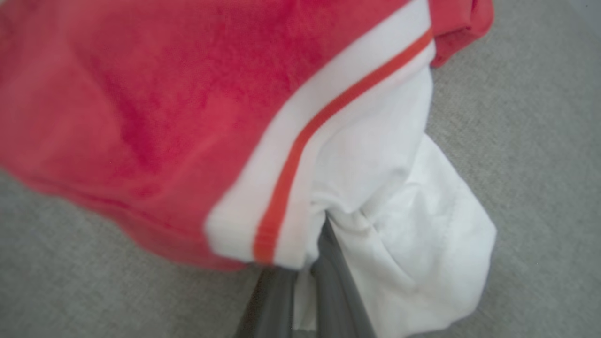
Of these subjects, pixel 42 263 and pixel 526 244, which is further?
pixel 526 244

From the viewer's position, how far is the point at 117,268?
0.078 m

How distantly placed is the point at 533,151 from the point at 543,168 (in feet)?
0.034

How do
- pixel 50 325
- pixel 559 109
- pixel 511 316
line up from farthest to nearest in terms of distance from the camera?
1. pixel 559 109
2. pixel 511 316
3. pixel 50 325

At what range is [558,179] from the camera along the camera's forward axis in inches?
4.40

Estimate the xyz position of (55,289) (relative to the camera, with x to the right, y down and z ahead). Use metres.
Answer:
(-0.084, 0.042, 0.075)

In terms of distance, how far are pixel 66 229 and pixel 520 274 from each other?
0.182 meters

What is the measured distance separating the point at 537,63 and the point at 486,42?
0.124ft

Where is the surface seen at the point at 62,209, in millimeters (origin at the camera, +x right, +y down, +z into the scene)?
(-82, 14, 76)

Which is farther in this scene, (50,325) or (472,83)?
(472,83)

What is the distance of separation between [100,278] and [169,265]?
0.077 ft

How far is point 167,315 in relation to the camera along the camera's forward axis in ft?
0.261

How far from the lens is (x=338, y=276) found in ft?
0.211

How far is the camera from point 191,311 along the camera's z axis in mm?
81

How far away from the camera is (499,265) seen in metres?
0.097

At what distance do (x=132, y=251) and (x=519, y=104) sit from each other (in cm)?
18.2

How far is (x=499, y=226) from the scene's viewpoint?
0.327ft

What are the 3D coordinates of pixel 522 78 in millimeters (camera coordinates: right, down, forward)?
(117, -47, 116)

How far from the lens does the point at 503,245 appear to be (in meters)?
0.099

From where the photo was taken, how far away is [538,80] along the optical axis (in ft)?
0.393

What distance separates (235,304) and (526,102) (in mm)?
165

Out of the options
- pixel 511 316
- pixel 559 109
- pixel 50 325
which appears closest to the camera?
pixel 50 325
